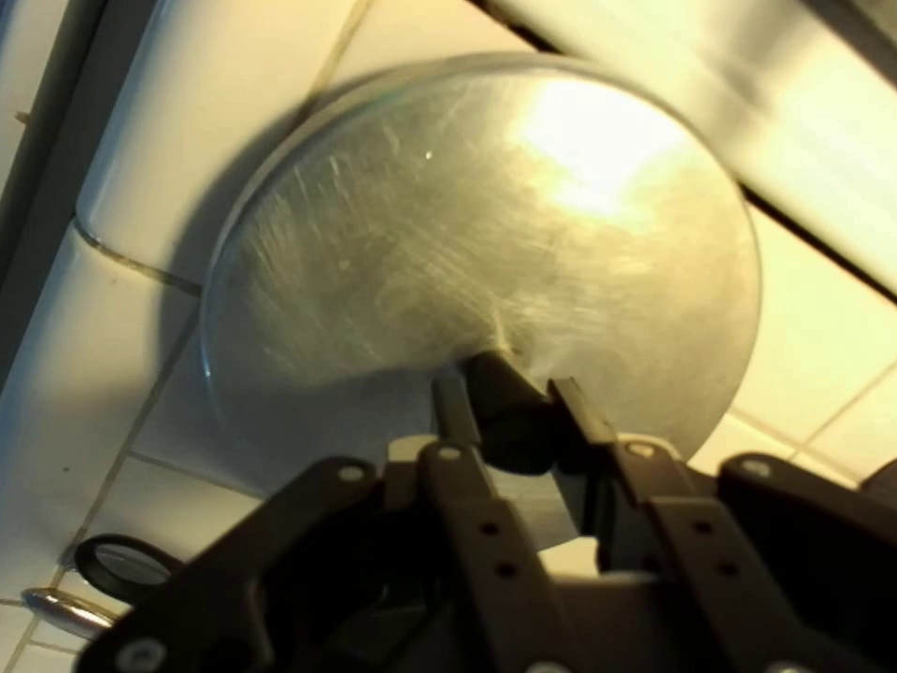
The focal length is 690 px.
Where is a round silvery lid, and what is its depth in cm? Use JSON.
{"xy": [491, 208], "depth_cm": 16.3}
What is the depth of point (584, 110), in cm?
15.5
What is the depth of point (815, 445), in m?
0.264
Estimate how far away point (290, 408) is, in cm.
19.1
